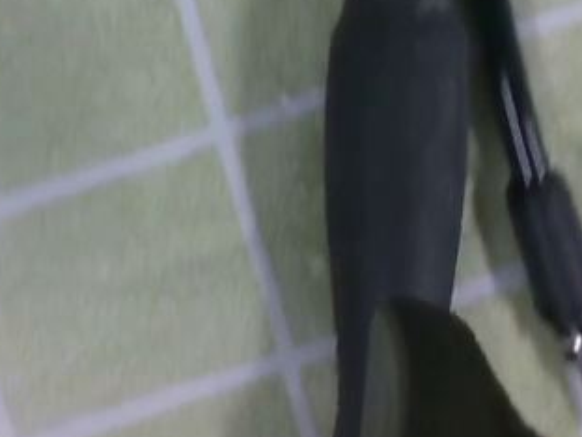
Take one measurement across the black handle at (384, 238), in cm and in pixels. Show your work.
Physical size ~ 1.9 cm
Opposite edges: (329, 238), (457, 240)
Size in the image = sqrt((457 - 329)**2 + (240 - 238)**2) = 128 px
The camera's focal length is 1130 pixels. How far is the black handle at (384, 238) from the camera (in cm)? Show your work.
Depth = focal length * physical size / size in the image = 1130 * 1.9 / 128 = 16.8 cm
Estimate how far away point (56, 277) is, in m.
0.18
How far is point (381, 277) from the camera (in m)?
0.17
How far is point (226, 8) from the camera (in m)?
0.18
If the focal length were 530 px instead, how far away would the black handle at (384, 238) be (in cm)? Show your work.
Depth = focal length * physical size / size in the image = 530 * 1.9 / 128 = 7.9 cm
